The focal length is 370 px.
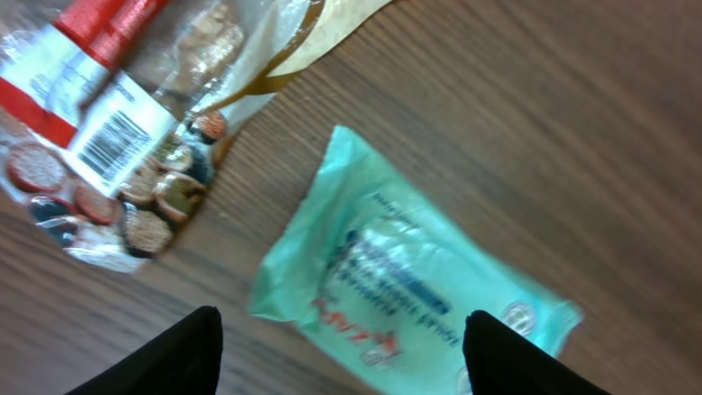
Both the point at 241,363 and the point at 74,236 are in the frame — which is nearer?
the point at 74,236

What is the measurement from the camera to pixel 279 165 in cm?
16.2

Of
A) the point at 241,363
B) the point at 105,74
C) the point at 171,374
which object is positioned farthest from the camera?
the point at 241,363

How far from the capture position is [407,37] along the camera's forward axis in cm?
16.8

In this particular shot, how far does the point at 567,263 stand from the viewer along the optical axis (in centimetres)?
16.8

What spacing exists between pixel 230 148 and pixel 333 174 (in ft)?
0.155

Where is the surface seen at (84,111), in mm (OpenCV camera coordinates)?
(-95, -30, 127)

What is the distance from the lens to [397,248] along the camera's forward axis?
5.91 inches

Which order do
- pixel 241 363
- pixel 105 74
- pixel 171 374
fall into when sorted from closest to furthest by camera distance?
pixel 171 374, pixel 105 74, pixel 241 363

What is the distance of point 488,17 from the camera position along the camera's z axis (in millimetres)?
170

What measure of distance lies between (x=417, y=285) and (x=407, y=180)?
46 mm

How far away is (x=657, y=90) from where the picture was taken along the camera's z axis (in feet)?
0.571

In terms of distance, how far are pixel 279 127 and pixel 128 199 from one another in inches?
2.63

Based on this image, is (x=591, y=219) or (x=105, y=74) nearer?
(x=105, y=74)

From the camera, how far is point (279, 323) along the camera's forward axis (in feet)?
0.522

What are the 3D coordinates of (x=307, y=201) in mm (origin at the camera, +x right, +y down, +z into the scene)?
(-19, 2, 160)

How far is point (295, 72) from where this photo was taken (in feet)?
0.529

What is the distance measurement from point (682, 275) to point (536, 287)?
0.233ft

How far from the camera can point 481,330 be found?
3.35 inches

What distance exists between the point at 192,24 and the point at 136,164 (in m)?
0.056

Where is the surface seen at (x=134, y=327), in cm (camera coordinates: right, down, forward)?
(-9.4, 5.6, 15.5)

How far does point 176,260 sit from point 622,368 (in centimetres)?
20.8

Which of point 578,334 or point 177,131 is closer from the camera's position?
point 177,131
